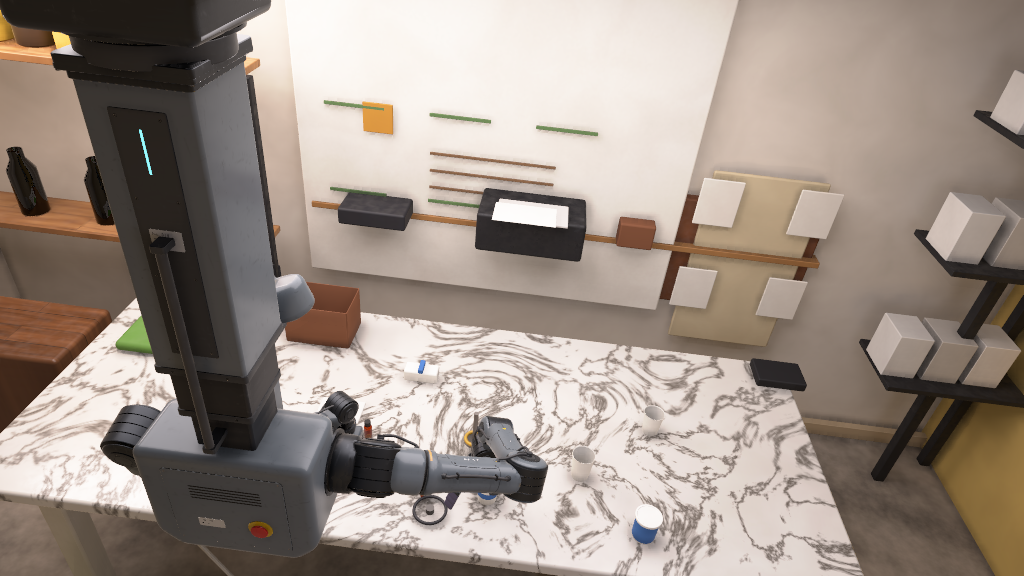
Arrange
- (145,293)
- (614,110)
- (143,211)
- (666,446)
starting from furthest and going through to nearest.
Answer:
1. (614,110)
2. (666,446)
3. (145,293)
4. (143,211)

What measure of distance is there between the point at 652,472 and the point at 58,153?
304.7 cm

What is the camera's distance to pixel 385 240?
307.5 cm

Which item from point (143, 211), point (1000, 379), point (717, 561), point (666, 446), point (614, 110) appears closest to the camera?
point (143, 211)

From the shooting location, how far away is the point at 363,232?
3061mm

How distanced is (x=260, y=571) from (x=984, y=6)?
353.4 cm

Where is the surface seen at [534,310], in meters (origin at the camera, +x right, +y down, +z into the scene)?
(0.116, 0.116, 3.325)

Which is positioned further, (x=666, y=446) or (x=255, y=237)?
(x=666, y=446)

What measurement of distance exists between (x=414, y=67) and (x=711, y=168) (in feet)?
4.383

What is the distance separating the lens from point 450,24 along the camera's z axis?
2502mm

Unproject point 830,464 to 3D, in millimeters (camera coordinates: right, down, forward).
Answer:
(1669, 925, 3377)

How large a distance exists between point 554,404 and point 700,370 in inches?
26.84

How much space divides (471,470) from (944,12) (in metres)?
2.442

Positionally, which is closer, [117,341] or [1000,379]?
[117,341]

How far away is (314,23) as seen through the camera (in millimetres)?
2545

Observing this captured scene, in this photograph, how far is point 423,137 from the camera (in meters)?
2.770

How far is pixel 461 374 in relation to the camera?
100.44 inches

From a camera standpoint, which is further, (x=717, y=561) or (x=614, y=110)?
(x=614, y=110)

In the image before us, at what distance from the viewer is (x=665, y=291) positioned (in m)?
3.132

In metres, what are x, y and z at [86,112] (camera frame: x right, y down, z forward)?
(-0.529, -0.218, 0.802)

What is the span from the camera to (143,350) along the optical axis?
2464 millimetres

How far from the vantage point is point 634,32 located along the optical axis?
246.0cm

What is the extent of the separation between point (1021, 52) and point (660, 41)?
1.371m
